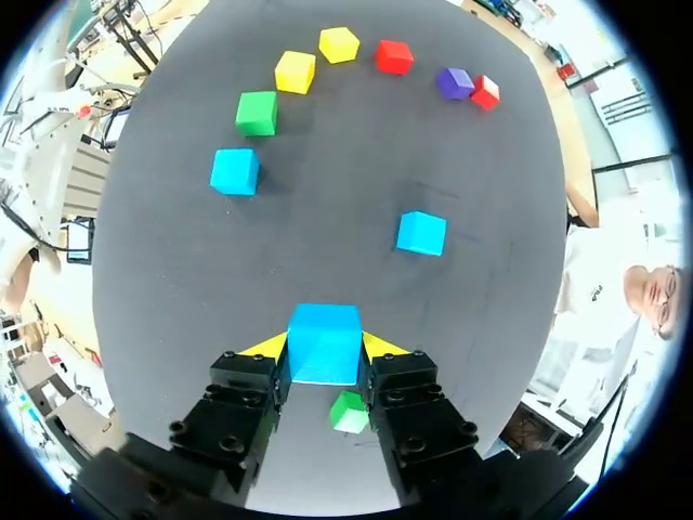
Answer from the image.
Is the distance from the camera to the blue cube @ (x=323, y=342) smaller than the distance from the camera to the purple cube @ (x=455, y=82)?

yes

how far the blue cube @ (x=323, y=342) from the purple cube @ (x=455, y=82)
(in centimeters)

approx. 27.4 centimeters

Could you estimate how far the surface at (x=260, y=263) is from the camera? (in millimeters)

approx. 183 millimeters

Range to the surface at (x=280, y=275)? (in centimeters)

approx. 18.5 centimeters

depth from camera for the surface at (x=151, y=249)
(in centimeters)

approx. 17.1 centimeters

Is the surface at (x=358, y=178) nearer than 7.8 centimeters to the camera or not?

no

